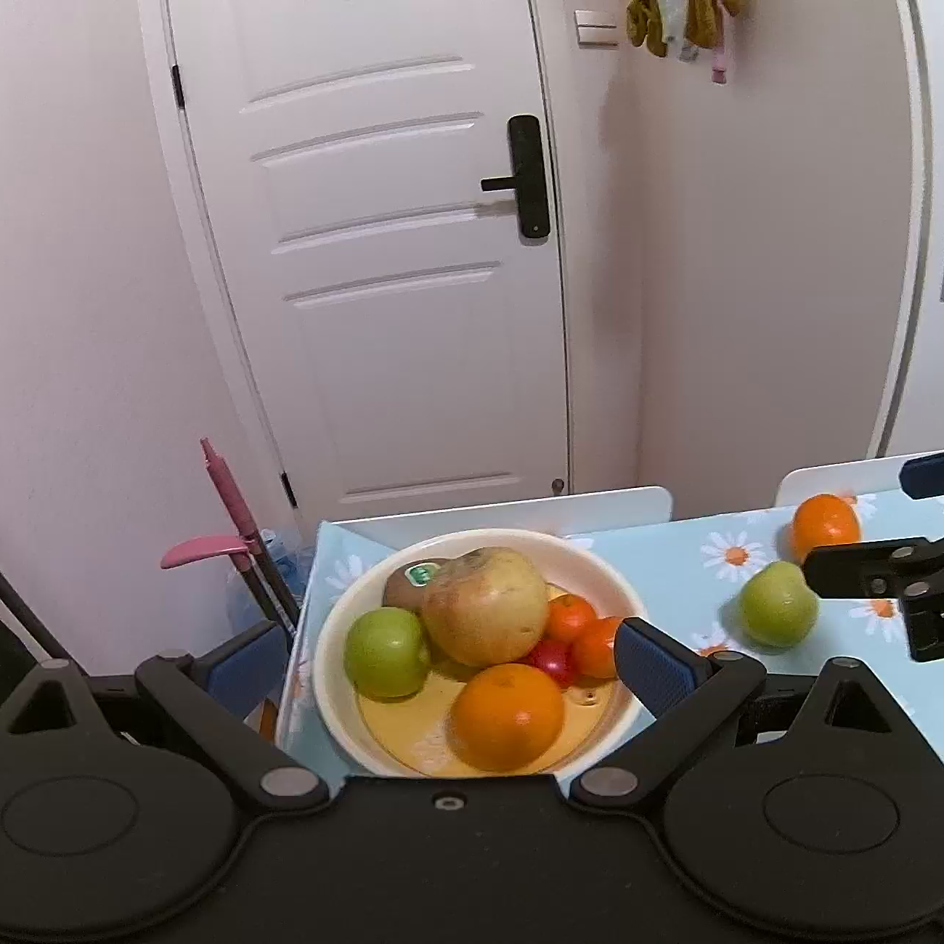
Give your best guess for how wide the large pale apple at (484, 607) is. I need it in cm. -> About 6.9 centimetres.
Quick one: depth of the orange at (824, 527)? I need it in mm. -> About 328 millimetres.
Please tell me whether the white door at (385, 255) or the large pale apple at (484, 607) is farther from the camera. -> The white door.
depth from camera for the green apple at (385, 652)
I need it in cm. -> About 29.2 centimetres.
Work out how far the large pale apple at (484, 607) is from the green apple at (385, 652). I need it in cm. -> About 6.3 centimetres.
